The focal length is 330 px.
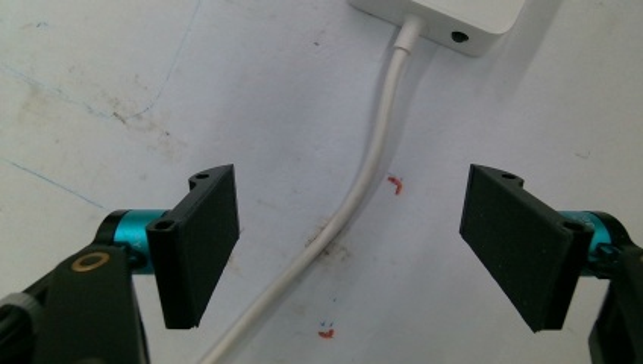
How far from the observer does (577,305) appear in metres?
0.183

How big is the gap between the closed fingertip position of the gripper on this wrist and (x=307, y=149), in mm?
87

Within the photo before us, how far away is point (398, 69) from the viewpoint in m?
0.175

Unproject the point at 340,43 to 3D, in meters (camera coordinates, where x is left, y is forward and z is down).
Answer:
(-0.011, 0.190, -0.081)

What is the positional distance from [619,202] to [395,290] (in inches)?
5.20

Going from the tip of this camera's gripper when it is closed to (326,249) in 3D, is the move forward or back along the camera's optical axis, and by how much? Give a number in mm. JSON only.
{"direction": "forward", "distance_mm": 82}

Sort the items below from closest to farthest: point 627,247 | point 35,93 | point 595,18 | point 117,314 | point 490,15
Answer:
point 117,314
point 627,247
point 490,15
point 595,18
point 35,93

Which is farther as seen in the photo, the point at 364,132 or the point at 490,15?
the point at 364,132

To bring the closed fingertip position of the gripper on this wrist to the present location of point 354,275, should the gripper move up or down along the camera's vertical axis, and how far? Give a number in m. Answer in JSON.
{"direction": "down", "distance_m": 0.047}

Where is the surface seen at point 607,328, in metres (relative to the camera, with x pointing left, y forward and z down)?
(-0.059, 0.067, 0.030)

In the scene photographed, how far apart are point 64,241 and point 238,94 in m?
0.148

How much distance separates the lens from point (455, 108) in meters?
0.186

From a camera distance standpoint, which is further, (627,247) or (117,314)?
(627,247)

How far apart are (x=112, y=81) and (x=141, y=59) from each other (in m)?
0.023

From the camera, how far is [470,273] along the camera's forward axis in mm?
188

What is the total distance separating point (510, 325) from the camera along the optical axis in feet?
0.613

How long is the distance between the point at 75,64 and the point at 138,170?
7.9cm

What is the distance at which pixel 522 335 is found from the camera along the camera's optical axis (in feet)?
0.612

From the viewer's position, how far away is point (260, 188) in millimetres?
198

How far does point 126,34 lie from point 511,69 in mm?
230

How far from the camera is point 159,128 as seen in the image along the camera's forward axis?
0.202m

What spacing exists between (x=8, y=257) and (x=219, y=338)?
15.0 centimetres

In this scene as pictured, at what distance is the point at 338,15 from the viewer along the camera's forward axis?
190mm

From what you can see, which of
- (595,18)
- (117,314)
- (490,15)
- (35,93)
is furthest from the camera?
(35,93)

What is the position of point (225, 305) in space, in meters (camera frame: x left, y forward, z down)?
(0.059, 0.202, 0.076)

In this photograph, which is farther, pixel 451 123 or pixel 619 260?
pixel 451 123

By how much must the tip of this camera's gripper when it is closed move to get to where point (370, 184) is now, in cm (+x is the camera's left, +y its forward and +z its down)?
(-1.9, 7.7, -0.6)
